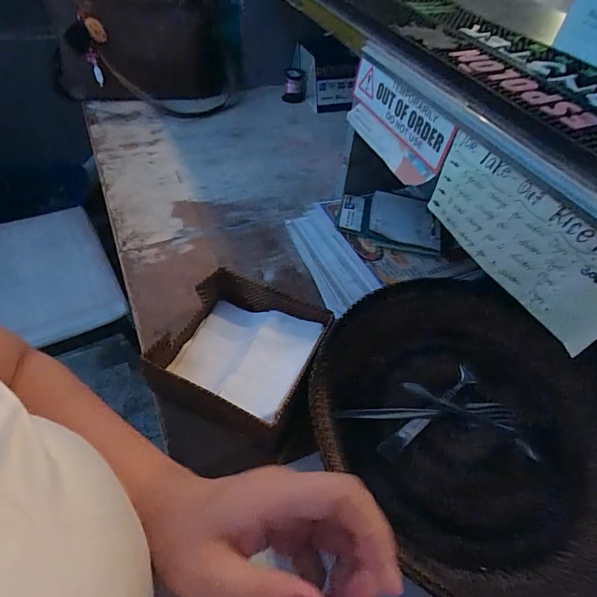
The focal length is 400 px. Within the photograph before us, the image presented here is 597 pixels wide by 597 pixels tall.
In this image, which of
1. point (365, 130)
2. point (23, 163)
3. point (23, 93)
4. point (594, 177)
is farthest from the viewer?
point (23, 163)

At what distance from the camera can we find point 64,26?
2.397ft

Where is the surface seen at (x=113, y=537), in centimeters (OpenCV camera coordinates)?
(-7.7, 9.9, 16.5)

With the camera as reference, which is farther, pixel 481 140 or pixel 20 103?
pixel 20 103

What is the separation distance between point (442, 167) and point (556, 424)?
0.294 m

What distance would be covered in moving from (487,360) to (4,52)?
148.6cm

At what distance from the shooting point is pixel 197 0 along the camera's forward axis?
835 mm

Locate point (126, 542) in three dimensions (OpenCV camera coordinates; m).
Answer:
(-0.074, 0.104, 0.170)

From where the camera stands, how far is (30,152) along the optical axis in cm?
137.3

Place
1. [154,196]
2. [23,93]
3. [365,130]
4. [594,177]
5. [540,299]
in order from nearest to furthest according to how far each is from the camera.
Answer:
1. [594,177]
2. [540,299]
3. [365,130]
4. [154,196]
5. [23,93]

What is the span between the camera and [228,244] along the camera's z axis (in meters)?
0.586

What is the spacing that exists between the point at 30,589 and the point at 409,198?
0.618m

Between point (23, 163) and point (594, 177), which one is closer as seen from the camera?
point (594, 177)

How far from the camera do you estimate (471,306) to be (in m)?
0.483

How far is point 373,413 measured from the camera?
40.2 centimetres

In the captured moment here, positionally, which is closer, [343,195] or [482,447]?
[482,447]

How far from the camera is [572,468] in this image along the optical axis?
0.383 metres

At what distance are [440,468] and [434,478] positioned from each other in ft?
0.040

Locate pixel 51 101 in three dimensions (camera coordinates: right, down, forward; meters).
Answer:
(-0.769, -0.615, 1.238)

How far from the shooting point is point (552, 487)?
14.63 inches

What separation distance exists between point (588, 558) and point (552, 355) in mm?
201

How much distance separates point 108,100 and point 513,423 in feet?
3.094

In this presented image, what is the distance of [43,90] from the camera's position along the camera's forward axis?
1207 millimetres
